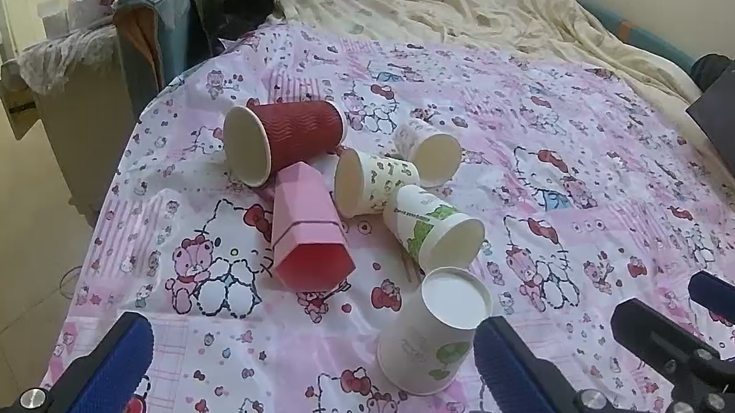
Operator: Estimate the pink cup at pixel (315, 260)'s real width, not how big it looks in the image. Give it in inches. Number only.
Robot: 2
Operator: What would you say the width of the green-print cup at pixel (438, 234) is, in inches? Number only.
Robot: 2
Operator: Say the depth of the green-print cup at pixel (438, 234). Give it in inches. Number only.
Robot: 12
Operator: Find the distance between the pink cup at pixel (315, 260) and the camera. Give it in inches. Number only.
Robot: 12
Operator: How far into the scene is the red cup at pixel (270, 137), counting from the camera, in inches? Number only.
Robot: 14
